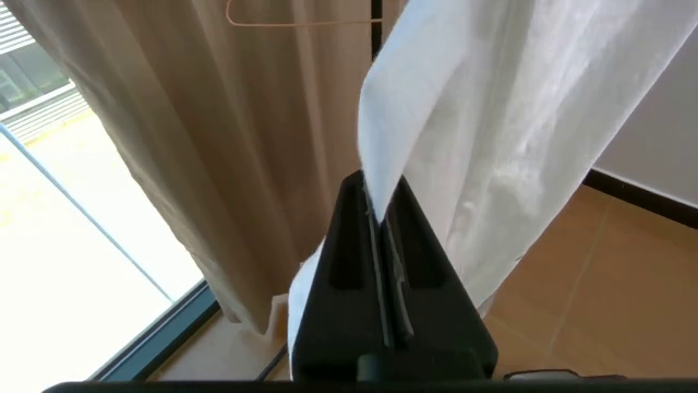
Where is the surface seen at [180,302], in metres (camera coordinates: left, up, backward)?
(0.609, -0.380, -1.296)

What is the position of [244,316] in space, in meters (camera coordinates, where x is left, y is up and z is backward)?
(0.318, -0.362, -1.102)

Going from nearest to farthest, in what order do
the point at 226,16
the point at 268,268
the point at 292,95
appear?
the point at 226,16, the point at 292,95, the point at 268,268

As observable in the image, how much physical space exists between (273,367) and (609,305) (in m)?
1.11

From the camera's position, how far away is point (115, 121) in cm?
54.8

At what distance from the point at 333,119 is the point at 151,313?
3.137 ft

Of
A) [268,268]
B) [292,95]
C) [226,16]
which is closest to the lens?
[226,16]

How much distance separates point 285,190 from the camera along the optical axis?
103.6cm

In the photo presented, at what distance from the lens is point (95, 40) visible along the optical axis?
482 millimetres

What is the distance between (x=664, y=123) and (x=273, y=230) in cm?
132.2

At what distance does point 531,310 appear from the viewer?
1.18m

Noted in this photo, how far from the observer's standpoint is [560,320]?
1.14 m

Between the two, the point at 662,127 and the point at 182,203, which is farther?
the point at 662,127

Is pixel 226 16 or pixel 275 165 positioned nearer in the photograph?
pixel 226 16

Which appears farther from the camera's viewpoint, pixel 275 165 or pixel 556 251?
pixel 556 251

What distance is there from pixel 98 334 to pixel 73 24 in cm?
105.5

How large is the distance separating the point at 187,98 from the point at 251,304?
2.154ft

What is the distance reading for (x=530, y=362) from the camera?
106.8 cm

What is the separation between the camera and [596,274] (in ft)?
4.08

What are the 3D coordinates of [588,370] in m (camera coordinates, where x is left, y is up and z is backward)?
(-0.707, -0.506, -1.049)

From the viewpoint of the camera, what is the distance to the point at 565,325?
3.713ft

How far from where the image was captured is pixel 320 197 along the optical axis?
1.13 m

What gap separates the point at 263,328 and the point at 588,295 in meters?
1.09
